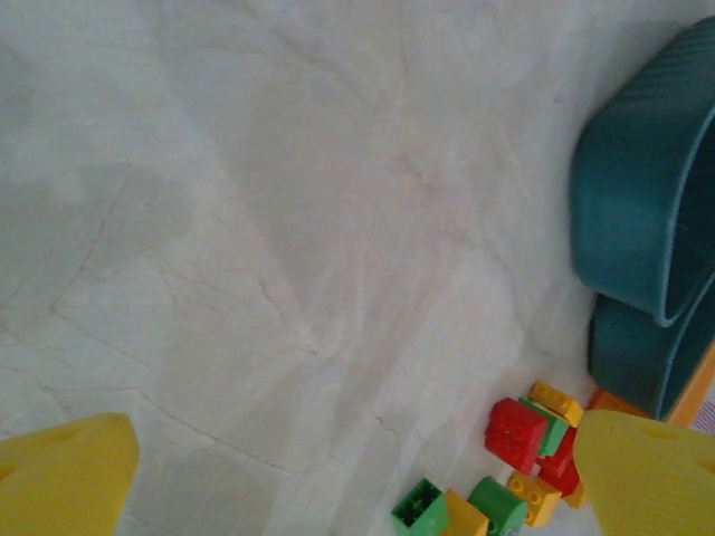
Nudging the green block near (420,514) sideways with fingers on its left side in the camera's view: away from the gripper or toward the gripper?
away from the gripper
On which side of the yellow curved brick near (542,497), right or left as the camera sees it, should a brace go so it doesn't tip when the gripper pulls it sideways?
left
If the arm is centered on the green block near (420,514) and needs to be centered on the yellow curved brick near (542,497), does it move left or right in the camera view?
right
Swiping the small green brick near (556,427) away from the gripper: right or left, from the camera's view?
right
